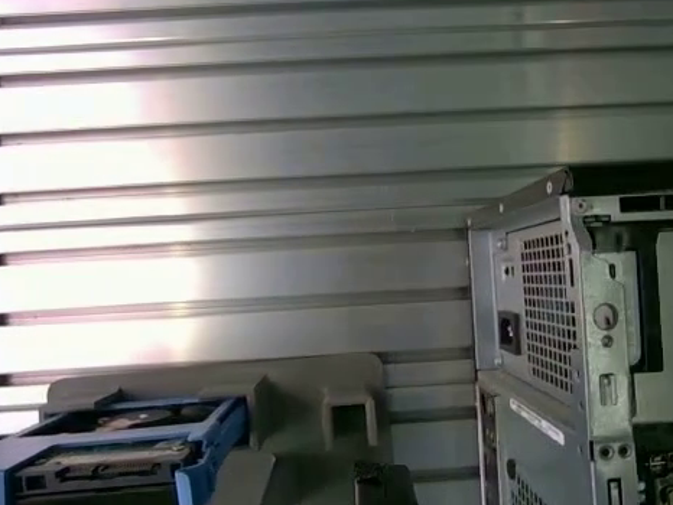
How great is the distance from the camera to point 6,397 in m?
0.375

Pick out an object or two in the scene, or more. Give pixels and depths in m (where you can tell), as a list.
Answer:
- fixture (321,401)
- disk (104,458): 0.230 m

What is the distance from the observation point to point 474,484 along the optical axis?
37.2 cm

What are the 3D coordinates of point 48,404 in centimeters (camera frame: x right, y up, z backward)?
(-18.2, -9.6, -36.0)

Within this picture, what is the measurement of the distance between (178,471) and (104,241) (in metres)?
0.211

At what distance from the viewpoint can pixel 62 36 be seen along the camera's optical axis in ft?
1.271

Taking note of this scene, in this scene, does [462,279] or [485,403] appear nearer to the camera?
[485,403]

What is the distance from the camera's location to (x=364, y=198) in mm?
382

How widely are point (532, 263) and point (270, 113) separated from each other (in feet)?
0.648

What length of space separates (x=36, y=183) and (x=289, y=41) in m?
0.194

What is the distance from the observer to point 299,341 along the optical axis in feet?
1.237

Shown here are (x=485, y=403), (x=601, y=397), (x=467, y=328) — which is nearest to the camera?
(x=601, y=397)

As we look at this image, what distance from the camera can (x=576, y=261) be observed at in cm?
20.8

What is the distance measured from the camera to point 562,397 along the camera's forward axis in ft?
0.863

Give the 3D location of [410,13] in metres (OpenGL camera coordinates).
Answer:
(0.051, 0.162, -0.388)

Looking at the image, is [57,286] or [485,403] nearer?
[485,403]

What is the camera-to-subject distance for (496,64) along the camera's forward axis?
38.7cm

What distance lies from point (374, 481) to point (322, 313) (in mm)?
238
